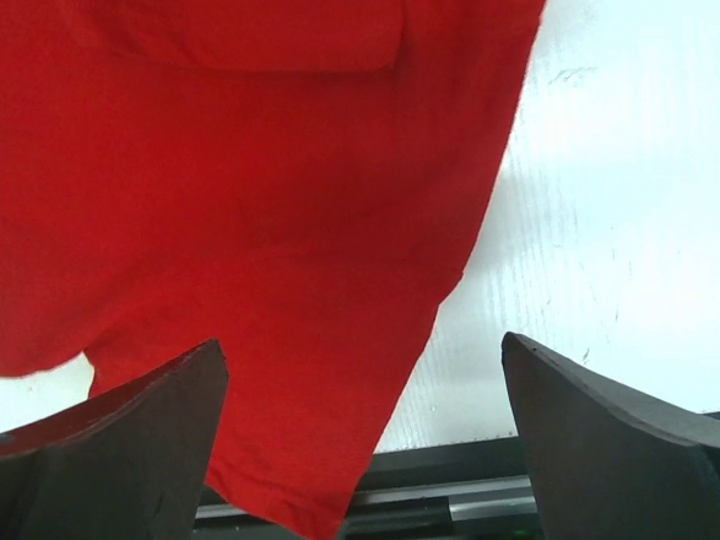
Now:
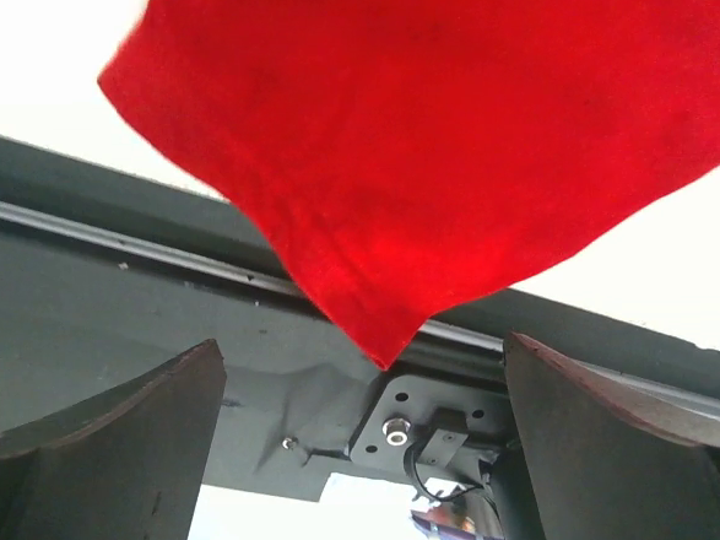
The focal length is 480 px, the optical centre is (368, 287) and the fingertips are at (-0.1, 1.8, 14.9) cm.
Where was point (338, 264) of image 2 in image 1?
[258, 486]
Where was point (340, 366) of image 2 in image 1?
out of view
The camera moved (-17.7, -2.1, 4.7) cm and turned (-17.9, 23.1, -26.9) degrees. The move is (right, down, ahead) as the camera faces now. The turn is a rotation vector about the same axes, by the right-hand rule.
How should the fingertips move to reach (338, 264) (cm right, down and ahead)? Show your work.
Same point in image 1: (258, 486)
Lens distortion: small
Without the rotation = (258, 486) rotated by (17.9, -23.1, 26.9) degrees = (-21, 224)
Shift in x = -21 - 338 = -359 px
Pixels from centre = -21 - 368 = -389 px
Depth = (focal length × move right - pixels from centre × move ahead) / shift = (480 × (-17.7) - (-389) × 4.7) / (-359) = (-8496 - (-1828.3)) / (-359) = -6667.7 / (-359) = 18.6 cm
Right of the camera = (x - centre x) × depth / focal length = (338 - 368) × 18.6 / 480 = -1.2 cm
Down from the camera = (y - centre y) × depth / focal length = (264 - 287) × 18.6 / 480 = -0.9 cm
From the fingertips = (right, down, depth) - fingertips = (-1.2, -0.9, 18.6) - (-0.1, 1.8, 14.9) = (-1.1, -2.7, 3.7) cm
Between the fingers? no
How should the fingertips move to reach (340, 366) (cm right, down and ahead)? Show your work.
Same point in image 1: out of view, so can't triangulate
Depth by eye ≈ 21.7 cm
Right of the camera = (x - centre x) × depth / focal length = (340 - 368) × 21.7 / 480 = -1.3 cm
Down from the camera = (y - centre y) × depth / focal length = (366 - 287) × 21.7 / 480 = 3.6 cm
From the fingertips = (right, down, depth) - fingertips = (-1.3, 3.6, 21.7) - (-0.1, 1.8, 14.9) = (-1.2, 1.8, 6.8) cm
Between the fingers? no
